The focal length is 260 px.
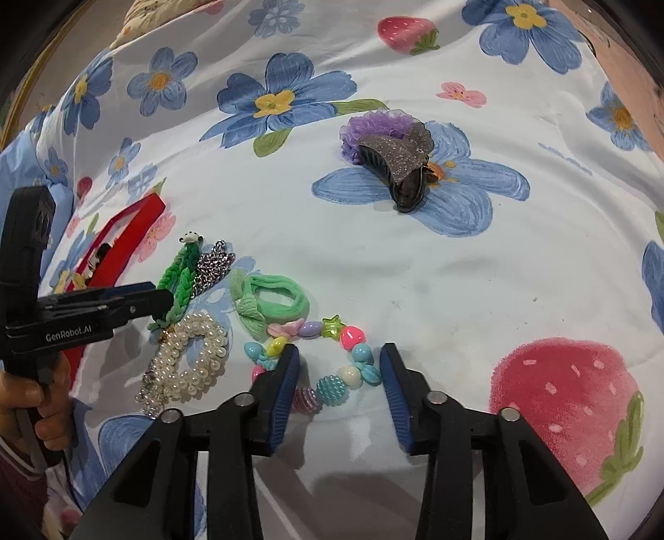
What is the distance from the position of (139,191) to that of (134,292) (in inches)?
15.26

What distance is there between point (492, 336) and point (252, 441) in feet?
0.373

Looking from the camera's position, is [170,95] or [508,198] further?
[170,95]

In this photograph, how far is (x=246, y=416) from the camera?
7.1 centimetres

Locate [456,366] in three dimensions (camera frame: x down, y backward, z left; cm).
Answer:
(3.8, -10.5, -5.5)

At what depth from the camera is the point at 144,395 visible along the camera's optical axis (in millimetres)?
126

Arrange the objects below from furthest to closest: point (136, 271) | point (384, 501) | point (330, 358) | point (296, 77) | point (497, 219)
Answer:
point (296, 77), point (136, 271), point (497, 219), point (330, 358), point (384, 501)

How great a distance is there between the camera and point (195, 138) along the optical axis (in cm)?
37.4

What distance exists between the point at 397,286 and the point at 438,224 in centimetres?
5.4

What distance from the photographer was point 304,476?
0.086m

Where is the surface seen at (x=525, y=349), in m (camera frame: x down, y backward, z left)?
(0.031, -0.098, -0.093)

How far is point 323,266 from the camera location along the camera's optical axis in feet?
0.512

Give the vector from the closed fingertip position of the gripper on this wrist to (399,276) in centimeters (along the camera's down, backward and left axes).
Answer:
(-4.1, -1.1, -3.4)

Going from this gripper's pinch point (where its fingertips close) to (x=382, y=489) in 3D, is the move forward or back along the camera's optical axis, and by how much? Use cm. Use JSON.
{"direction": "back", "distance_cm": 5.1}

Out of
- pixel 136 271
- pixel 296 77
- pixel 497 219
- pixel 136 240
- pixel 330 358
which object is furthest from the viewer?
pixel 296 77

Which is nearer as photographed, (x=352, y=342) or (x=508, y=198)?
(x=352, y=342)

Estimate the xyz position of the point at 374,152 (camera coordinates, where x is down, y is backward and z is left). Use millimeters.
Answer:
(-106, -185, -30)

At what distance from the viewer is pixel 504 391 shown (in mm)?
89

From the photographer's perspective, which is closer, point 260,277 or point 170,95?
point 260,277

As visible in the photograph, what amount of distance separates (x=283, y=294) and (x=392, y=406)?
0.295 ft

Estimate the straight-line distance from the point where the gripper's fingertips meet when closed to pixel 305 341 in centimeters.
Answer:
1.9

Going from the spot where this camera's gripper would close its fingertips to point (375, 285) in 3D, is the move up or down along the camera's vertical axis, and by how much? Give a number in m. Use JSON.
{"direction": "up", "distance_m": 0.036}

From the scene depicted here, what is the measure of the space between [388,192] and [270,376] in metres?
0.152

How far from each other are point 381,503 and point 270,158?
0.310 m

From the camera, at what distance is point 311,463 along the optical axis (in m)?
0.090

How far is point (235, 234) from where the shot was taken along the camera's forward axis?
20.0cm

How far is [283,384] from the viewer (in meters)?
0.091
